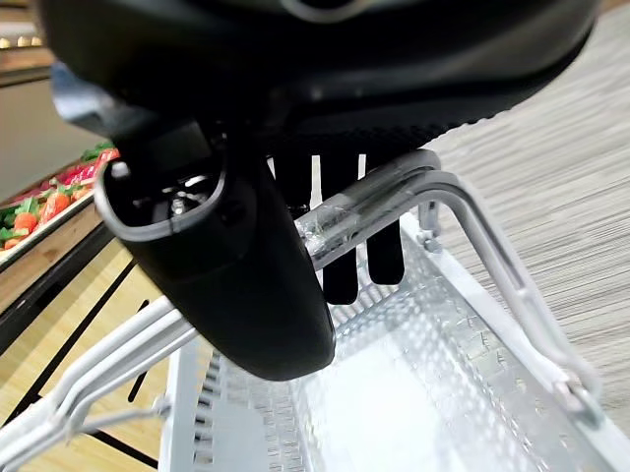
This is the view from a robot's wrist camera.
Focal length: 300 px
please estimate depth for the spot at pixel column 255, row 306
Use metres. 0.066 metres
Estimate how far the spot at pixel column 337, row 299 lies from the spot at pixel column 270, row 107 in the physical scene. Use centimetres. 9.6 centimetres
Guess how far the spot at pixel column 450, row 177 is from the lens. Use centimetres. 10.1 centimetres
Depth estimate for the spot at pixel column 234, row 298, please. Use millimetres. 62 millimetres
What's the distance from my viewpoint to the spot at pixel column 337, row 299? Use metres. 0.133 metres
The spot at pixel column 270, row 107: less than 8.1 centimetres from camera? Yes
